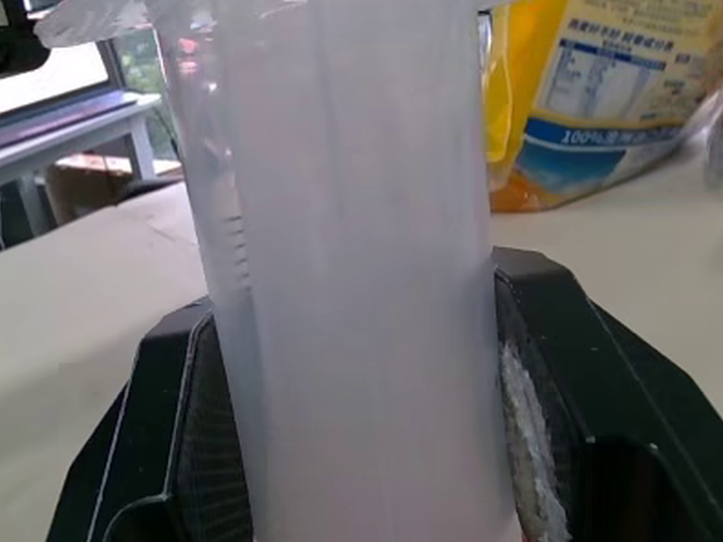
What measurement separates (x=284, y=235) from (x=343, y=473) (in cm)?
2.7

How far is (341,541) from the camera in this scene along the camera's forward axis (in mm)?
82

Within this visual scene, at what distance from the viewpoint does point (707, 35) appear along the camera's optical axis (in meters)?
0.388

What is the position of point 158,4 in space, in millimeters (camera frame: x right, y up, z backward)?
(-21, 28, -73)

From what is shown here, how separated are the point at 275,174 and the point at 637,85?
0.372 metres

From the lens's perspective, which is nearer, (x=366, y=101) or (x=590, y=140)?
(x=366, y=101)

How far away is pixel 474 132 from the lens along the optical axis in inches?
3.16

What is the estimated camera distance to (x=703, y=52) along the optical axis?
0.393m

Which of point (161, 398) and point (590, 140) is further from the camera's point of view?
point (590, 140)

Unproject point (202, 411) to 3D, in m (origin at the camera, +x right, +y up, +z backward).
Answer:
(-0.016, -0.014, -0.071)

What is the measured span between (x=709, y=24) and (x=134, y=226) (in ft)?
1.219

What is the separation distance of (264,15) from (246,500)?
53mm

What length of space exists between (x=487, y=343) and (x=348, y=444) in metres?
0.019

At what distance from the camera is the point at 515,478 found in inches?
3.34

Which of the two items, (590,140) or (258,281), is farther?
(590,140)

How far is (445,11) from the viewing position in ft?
0.249

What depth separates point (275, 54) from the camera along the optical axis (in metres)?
0.071

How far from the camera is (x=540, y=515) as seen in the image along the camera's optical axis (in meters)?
0.073

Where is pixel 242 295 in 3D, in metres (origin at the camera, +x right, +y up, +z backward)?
(-0.013, -0.003, -0.077)

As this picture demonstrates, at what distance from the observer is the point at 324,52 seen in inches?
2.83
